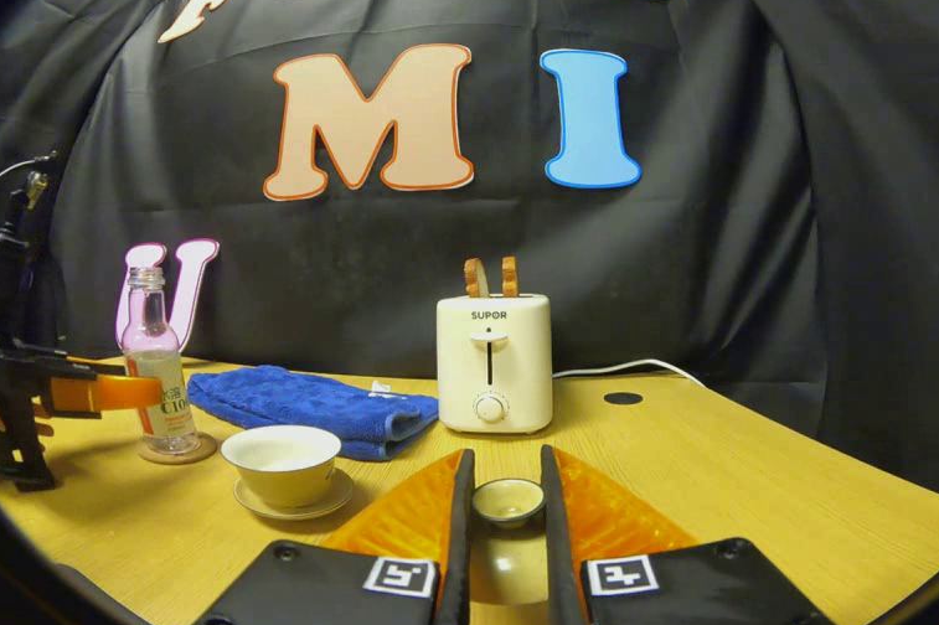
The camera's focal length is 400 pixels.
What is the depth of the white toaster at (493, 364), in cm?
44.5
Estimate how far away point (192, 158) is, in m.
0.616
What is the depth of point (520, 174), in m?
0.672
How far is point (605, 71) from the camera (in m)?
0.662
